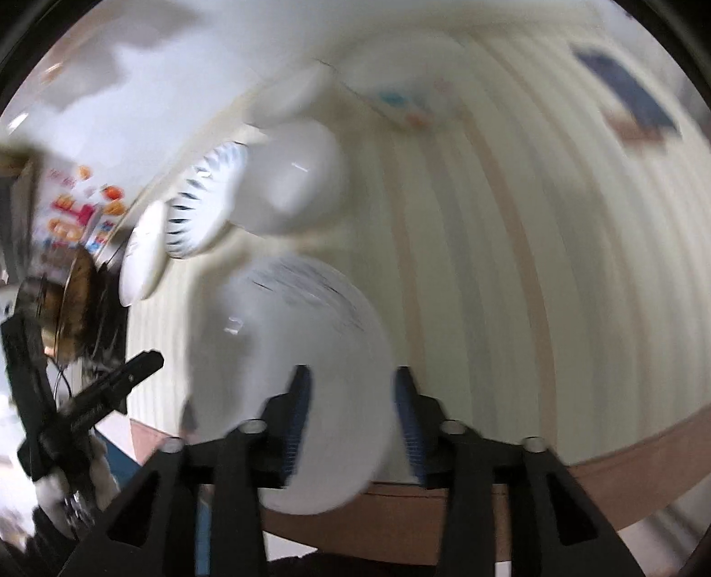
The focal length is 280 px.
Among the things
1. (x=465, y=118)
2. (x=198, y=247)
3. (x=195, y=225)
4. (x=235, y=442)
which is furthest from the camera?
(x=195, y=225)

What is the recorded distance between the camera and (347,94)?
0.298m

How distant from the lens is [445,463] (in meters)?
0.061

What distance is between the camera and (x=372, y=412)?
0.154m

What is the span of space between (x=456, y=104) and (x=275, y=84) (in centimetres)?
22.4

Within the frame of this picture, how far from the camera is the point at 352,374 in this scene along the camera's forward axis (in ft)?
0.577

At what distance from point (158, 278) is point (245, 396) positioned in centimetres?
33.4

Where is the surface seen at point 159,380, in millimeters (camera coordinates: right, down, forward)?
(-299, 136, 336)

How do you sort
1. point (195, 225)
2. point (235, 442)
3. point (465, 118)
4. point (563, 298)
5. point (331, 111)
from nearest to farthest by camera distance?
point (235, 442), point (563, 298), point (465, 118), point (331, 111), point (195, 225)

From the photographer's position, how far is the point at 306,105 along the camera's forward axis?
0.779 feet

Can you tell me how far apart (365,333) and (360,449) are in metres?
0.071

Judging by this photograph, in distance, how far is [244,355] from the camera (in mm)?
225

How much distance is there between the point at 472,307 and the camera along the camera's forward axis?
0.179 meters

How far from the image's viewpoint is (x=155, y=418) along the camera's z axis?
1.064ft

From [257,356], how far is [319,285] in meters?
0.089

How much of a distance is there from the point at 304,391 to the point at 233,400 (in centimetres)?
16.0

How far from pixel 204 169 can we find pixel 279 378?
354mm

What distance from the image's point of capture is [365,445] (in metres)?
0.148

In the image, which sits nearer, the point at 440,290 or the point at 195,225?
the point at 440,290

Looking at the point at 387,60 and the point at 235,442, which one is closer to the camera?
the point at 235,442

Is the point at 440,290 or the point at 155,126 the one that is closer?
the point at 440,290

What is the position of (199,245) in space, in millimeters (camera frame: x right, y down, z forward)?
(-210, -60, 336)

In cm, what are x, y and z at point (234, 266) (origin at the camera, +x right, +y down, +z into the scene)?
(-13.7, -2.6, 30.0)
